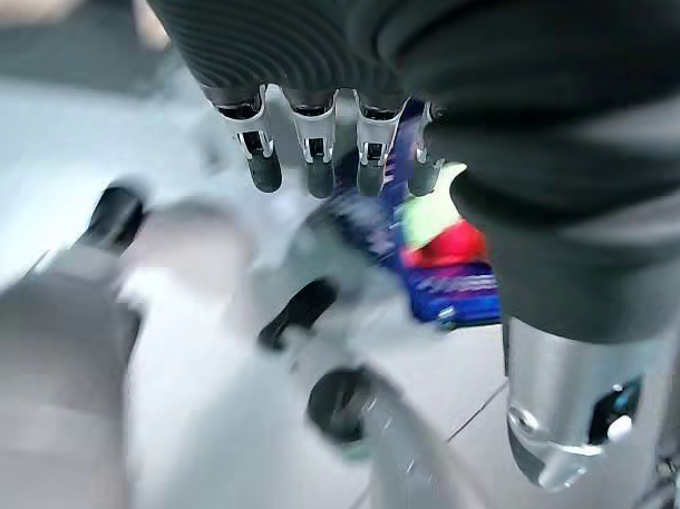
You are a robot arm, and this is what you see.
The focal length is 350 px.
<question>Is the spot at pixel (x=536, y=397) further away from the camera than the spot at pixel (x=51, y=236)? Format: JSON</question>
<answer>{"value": false}</answer>
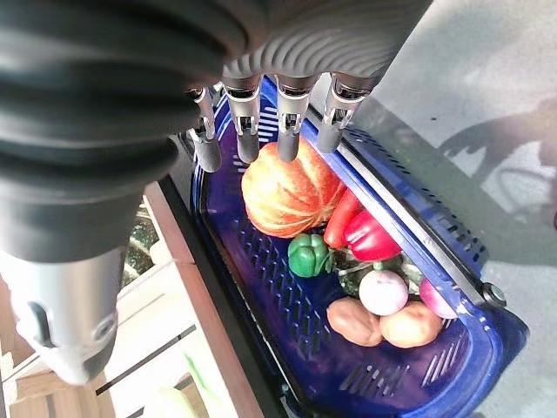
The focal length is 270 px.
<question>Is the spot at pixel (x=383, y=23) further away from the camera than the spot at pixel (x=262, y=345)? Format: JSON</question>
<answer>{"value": false}</answer>
